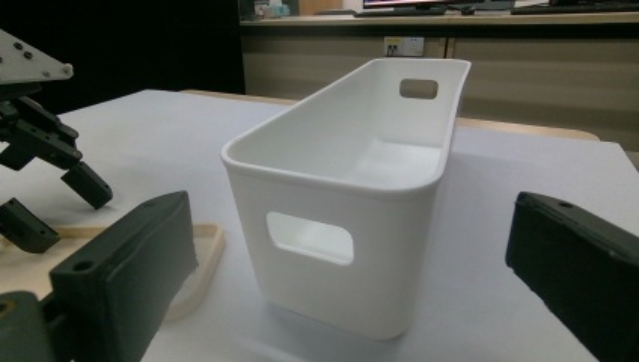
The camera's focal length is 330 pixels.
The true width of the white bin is 0.093 metres.
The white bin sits 0.126 metres from the camera.
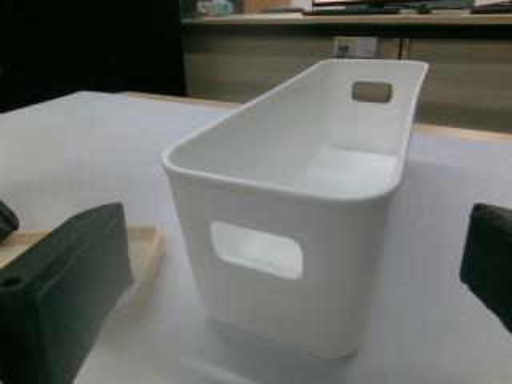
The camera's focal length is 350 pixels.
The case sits 0.251 metres from the camera.
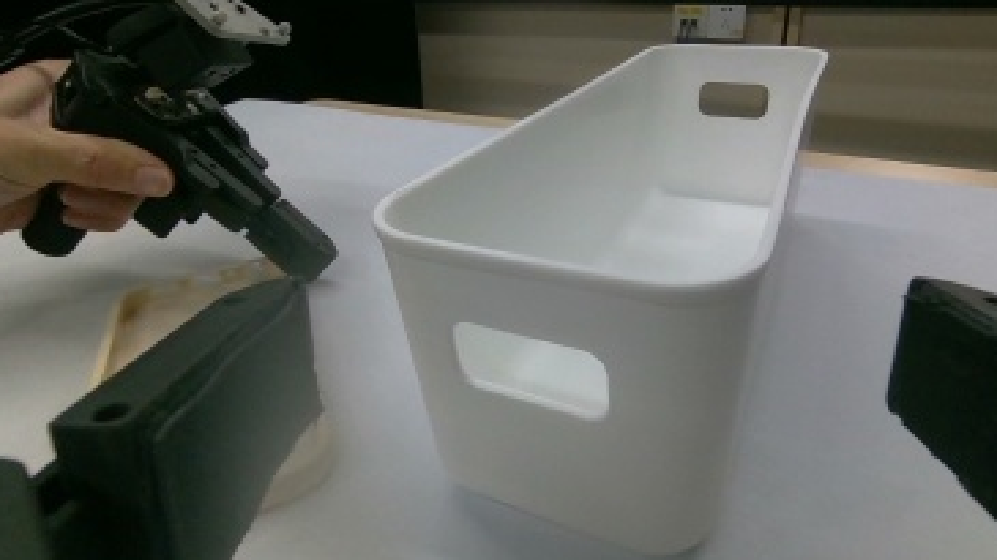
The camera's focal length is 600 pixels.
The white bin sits 0.120 metres from the camera.
